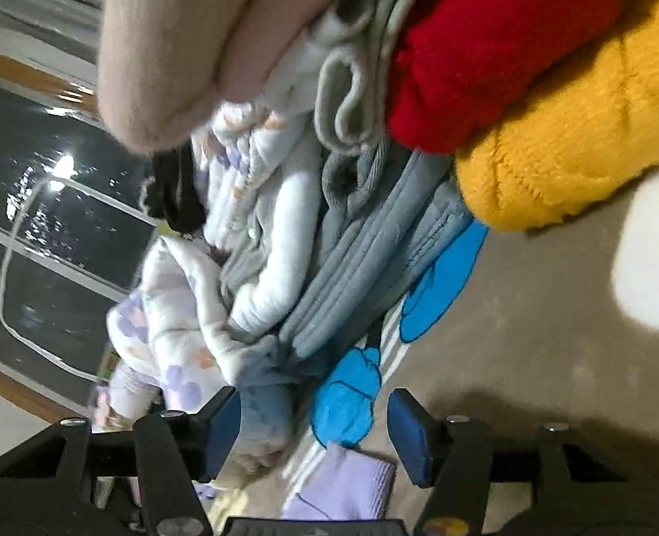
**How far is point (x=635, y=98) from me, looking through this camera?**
~10.6 cm

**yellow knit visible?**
yep

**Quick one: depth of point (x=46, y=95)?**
~159.3 cm

